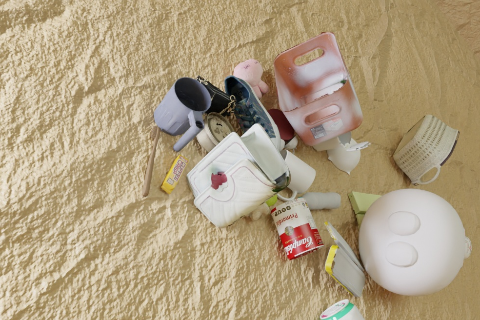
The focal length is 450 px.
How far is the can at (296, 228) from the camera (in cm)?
100.7
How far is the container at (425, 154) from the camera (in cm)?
150.2
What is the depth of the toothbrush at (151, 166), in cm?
88.5
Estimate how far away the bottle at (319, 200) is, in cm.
113.0
